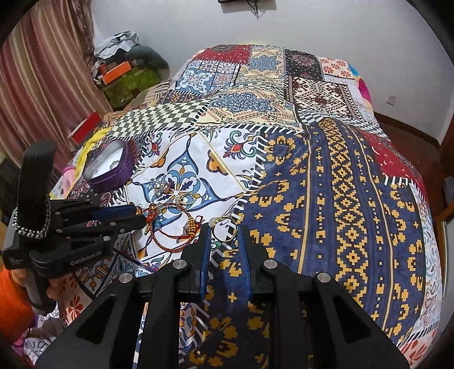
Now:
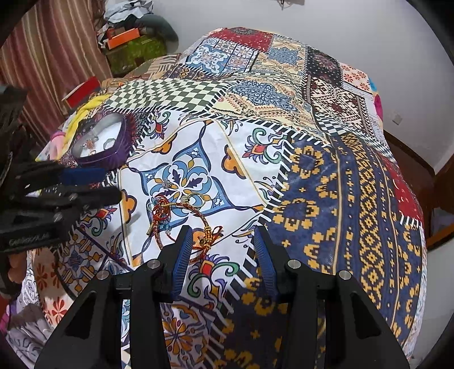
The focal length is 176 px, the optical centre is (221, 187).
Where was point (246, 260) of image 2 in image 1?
[227, 236]
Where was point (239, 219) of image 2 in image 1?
[223, 207]
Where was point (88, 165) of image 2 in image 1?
[99, 184]
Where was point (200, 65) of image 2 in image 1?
[188, 88]
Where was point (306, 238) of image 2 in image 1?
[278, 210]
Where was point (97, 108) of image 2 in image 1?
[102, 139]
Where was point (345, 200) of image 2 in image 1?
[314, 172]
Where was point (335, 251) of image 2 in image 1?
[305, 215]
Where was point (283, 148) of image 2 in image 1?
[257, 143]
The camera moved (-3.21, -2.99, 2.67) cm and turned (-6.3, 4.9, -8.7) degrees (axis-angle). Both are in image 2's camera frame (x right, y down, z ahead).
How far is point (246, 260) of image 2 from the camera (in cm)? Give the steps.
Same point in image 1: (227, 236)
Lens distortion: too large to triangulate
Estimated depth: about 12.6 cm
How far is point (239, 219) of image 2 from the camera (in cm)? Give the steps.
Same point in image 1: (223, 207)
Lens distortion: small
With the camera's turn undone = (223, 207) rotated by (6.3, -4.9, 8.7) degrees = (206, 187)
Disparity in x = 206 - 239 = -33 px
Pixels from centre = 206 - 221 = -15 px
Depth = (focal length * move right - pixels from centre * move ahead) / disparity = (176 * (-3.21) - (-15) * 2.67) / (-33) = (-564.96 - (-40.05)) / (-33) = -524.91 / (-33) = 15.9 cm
